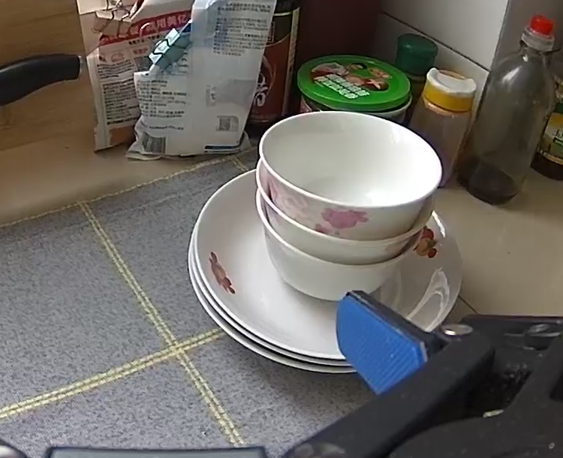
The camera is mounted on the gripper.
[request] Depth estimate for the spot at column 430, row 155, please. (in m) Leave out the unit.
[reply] 0.328
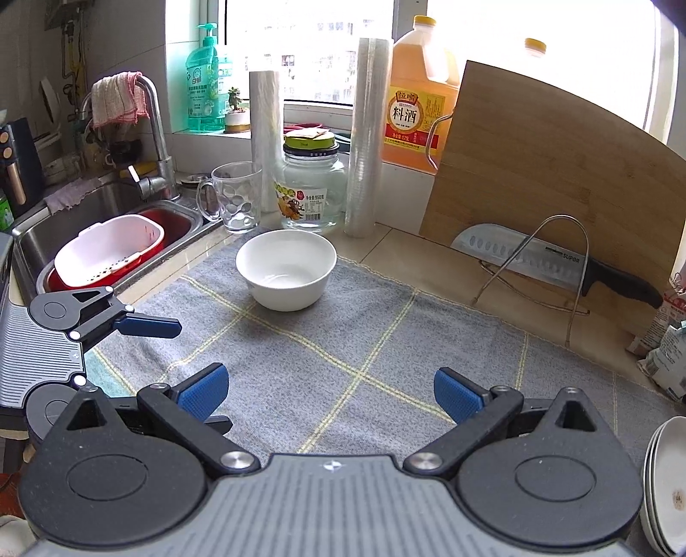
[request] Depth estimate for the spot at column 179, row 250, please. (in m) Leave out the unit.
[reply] 0.430
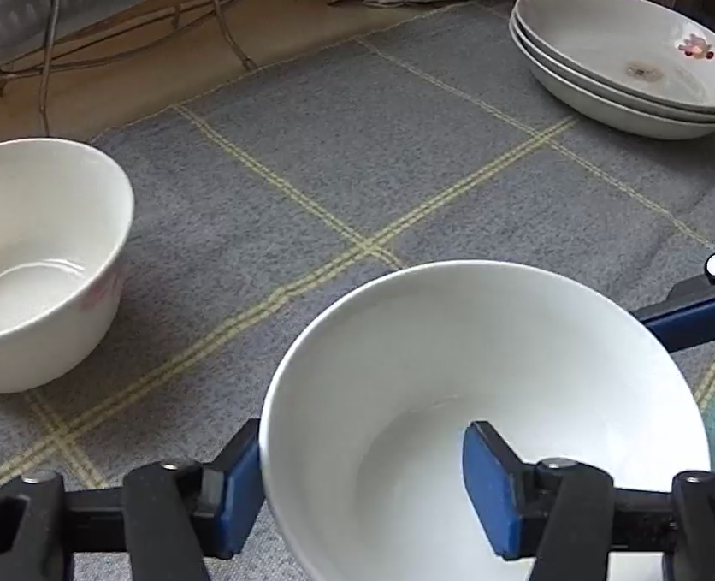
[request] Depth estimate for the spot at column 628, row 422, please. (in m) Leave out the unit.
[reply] 0.153
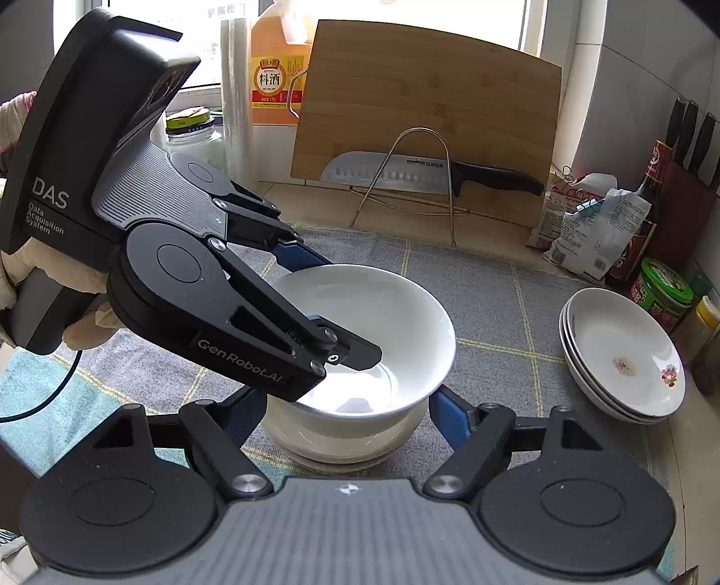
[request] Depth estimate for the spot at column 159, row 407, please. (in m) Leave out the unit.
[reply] 0.236
